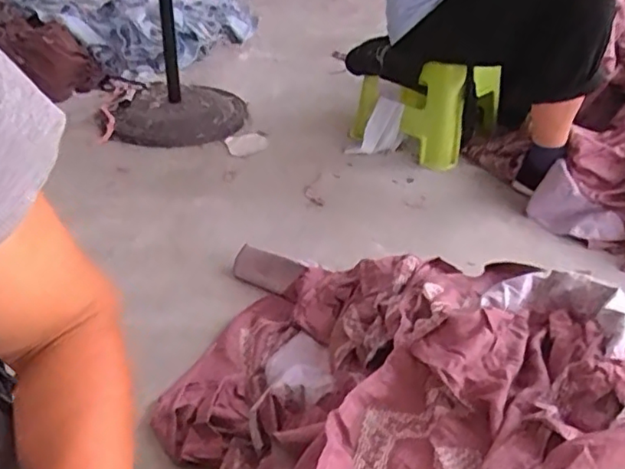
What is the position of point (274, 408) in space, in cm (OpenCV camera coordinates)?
(-4.3, 19.5, 67.5)

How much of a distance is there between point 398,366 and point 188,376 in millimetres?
502

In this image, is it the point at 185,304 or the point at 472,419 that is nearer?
the point at 472,419

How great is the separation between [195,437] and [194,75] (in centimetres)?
135.9

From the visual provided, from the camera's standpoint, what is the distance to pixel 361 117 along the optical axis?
160.0cm

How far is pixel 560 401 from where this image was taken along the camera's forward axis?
408mm

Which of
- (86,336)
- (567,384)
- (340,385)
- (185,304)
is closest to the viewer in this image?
(86,336)

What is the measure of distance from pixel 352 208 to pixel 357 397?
36.30 inches

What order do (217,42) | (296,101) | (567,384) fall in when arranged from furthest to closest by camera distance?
(217,42)
(296,101)
(567,384)

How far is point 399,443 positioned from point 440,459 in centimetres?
4.3

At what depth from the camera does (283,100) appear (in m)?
1.921

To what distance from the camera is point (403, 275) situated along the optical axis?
0.882 m

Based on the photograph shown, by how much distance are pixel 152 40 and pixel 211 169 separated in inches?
26.90

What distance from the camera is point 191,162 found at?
4.983 feet

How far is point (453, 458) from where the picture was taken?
385 mm

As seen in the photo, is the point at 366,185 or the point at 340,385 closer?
the point at 340,385

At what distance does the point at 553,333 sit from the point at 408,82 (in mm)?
1070

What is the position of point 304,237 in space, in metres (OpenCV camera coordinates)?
(-0.017, 0.007, 1.247)

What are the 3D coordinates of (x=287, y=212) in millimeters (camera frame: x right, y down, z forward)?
(-54, -47, 1303)

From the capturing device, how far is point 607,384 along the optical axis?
40.3 cm

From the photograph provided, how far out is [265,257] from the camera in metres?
1.084

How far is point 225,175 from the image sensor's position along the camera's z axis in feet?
4.795

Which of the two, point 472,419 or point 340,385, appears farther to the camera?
point 340,385
